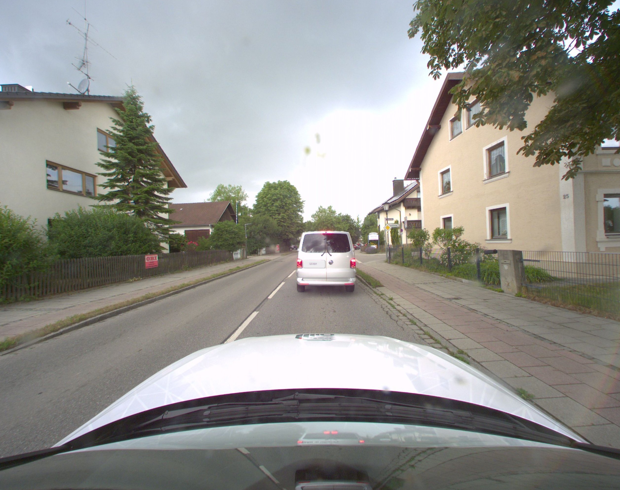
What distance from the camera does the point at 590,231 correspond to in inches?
303

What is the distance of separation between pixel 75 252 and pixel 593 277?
60.5 ft

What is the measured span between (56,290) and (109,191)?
31.7ft

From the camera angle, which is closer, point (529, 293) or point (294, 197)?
point (529, 293)

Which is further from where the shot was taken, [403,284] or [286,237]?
[286,237]

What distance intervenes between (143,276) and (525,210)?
53.1ft

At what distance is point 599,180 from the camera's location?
769 centimetres

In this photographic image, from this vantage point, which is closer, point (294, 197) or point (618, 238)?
point (618, 238)

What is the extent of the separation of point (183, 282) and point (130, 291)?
6.00ft

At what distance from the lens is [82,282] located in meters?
7.94

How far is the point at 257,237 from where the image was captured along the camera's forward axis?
32.9 meters

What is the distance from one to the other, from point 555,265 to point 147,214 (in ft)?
57.9

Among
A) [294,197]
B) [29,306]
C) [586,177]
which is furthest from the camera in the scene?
[294,197]

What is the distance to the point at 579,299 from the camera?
4695 millimetres

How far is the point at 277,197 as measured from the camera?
4612 cm

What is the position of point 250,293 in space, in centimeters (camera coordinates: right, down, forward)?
(-186, 150, 747)

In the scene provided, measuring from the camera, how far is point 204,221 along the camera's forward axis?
35.5 metres

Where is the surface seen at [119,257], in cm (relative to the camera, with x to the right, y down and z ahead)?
(-752, 48, 945)

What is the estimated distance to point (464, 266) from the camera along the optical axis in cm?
852

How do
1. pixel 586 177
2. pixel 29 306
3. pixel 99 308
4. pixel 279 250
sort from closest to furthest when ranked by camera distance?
1. pixel 99 308
2. pixel 29 306
3. pixel 586 177
4. pixel 279 250

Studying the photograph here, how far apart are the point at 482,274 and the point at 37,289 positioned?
13.2 metres

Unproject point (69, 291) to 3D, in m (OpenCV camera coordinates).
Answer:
(-7.51, 1.44, 7.51)

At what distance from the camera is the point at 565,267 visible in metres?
7.88
